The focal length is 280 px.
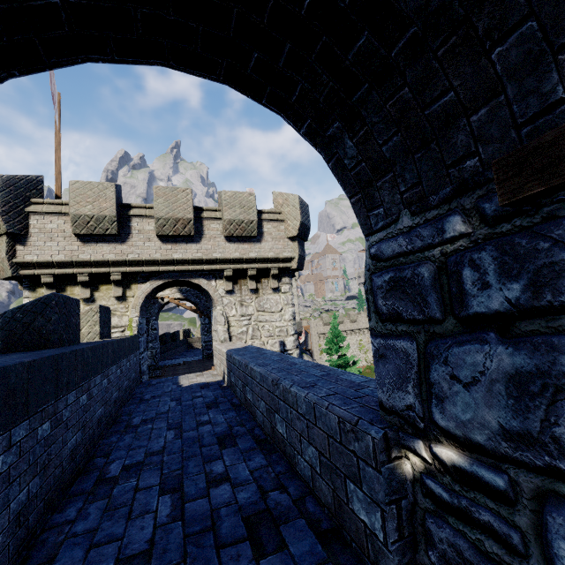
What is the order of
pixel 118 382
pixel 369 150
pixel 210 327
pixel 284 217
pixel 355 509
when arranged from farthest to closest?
pixel 210 327
pixel 284 217
pixel 118 382
pixel 355 509
pixel 369 150

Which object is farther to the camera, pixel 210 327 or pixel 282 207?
pixel 210 327

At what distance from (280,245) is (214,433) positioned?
8582 mm

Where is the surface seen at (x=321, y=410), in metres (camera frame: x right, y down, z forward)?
(0.37, 1.21, 2.67)

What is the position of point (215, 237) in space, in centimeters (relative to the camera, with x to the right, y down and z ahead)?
(-268, -179, 1137)

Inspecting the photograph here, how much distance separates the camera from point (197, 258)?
431 inches

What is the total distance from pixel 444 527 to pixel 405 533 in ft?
1.14

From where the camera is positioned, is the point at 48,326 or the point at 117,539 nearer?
the point at 117,539

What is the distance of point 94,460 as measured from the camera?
427 cm

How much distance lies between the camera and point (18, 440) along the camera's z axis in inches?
101

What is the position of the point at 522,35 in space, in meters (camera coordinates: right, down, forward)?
(0.92, -0.95, 1.09)

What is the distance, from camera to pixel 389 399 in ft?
6.75

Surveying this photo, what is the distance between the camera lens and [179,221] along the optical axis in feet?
34.6

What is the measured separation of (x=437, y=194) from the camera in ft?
5.27

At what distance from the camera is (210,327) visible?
18969 millimetres

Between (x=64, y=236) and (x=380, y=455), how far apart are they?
11.5 meters

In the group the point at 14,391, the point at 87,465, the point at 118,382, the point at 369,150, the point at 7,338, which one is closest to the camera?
the point at 369,150

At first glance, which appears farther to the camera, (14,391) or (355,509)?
(14,391)

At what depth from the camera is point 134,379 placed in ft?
29.3

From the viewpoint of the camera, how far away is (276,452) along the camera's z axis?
13.0 feet

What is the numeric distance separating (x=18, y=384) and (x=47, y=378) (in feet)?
2.02

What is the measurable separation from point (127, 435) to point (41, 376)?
273cm

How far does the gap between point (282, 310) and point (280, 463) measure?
8.82 metres
